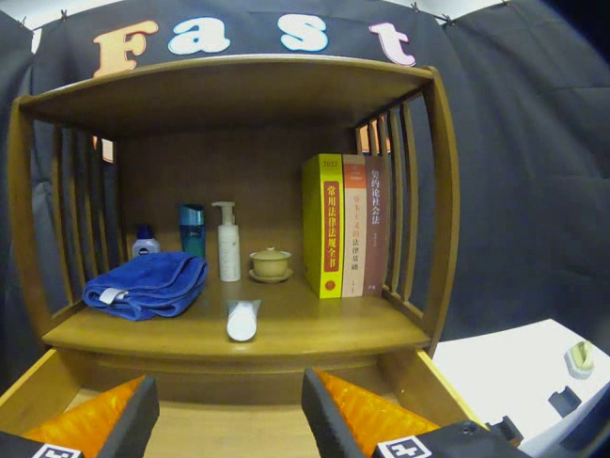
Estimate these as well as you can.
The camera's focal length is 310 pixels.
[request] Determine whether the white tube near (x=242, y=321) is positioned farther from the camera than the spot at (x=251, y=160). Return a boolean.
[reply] false
